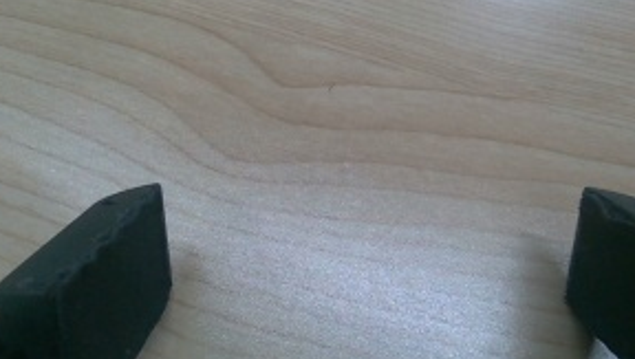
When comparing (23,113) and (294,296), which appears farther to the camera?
(23,113)

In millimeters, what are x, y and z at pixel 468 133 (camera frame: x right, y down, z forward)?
(39, -12, 124)

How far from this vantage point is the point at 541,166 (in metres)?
0.119

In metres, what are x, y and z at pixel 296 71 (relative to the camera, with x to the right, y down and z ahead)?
(-0.006, -0.030, 0.132)

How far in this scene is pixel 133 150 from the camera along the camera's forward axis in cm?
12.2

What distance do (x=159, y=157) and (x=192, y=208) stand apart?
1.7cm

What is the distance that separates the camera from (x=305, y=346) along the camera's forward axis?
4.00 inches

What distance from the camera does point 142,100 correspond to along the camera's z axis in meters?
0.129

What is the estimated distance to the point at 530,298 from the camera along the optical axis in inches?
4.15

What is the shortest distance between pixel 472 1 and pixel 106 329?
130 millimetres

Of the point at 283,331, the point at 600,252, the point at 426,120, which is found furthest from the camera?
the point at 426,120

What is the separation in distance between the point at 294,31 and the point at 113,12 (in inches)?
2.14

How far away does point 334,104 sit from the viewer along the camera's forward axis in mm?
128

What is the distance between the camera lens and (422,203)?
0.379ft

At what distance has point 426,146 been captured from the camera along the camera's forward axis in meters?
0.122

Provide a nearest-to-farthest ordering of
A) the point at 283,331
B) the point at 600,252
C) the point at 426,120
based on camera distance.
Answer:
the point at 600,252 → the point at 283,331 → the point at 426,120

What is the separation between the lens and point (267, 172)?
0.119 metres

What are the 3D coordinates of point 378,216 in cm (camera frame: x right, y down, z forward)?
(1.5, 0.9, 11.4)

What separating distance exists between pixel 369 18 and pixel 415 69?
2.2 centimetres

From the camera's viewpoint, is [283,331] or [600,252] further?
[283,331]

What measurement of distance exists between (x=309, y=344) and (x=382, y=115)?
0.060m

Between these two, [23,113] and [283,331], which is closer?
[283,331]

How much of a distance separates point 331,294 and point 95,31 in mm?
101
